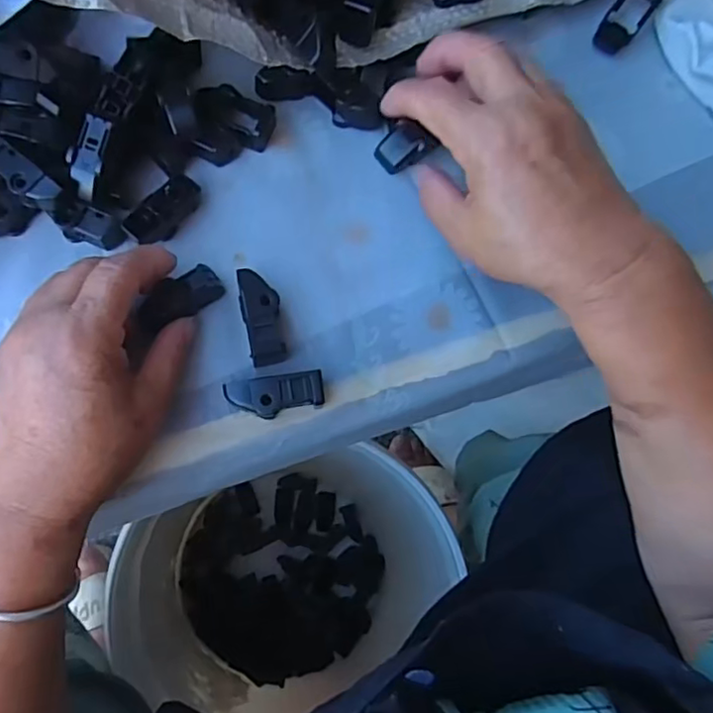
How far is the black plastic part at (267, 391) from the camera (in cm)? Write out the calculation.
Endpoints: (225, 399), (324, 390)
True span ≈ 5.1 cm
Span in the image = √((324 − 225)² + (399 − 390)²) = 99 px
Focal length ≈ 610 px
Depth = focal length × true span / span in the image = 610 × 5.1 / 99 = 31.4 cm
